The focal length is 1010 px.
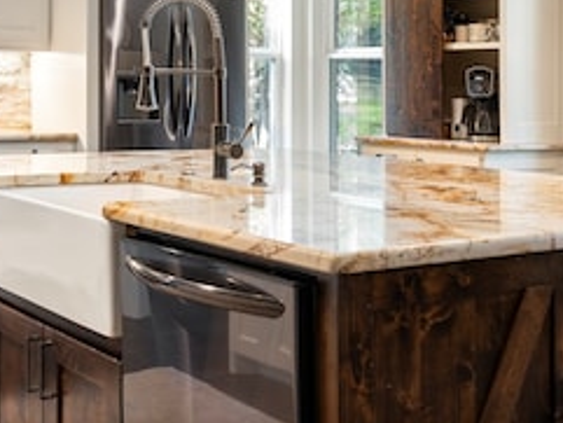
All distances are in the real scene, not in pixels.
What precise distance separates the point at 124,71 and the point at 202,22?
1.94ft

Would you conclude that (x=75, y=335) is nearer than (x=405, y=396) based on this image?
No

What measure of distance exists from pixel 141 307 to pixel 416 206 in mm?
605

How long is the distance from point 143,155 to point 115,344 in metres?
1.49

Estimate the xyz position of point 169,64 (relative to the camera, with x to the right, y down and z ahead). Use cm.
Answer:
(-63, -82, 557)

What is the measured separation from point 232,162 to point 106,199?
0.43 metres

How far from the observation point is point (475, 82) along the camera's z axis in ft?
18.1

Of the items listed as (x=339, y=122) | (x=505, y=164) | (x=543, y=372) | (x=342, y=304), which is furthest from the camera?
(x=339, y=122)

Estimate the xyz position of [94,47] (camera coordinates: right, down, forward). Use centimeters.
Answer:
(-101, -88, 532)

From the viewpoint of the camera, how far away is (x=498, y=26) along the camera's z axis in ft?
17.8

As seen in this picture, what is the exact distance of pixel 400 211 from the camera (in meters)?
2.03

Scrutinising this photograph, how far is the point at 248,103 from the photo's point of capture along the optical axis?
6570 millimetres

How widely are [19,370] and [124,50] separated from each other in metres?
3.17

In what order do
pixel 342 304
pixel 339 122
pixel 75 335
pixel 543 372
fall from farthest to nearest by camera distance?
pixel 339 122 → pixel 75 335 → pixel 543 372 → pixel 342 304

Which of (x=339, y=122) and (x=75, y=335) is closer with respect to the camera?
(x=75, y=335)

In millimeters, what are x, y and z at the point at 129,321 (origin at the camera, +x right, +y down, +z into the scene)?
(-304, 217, 2013)

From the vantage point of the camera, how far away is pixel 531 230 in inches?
69.7

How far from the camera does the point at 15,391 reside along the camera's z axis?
2.53 m

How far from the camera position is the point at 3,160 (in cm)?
326

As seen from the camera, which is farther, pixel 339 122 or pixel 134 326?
pixel 339 122

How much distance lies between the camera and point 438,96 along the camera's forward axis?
5.63 metres

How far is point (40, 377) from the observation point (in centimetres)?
238

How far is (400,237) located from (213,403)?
44 centimetres
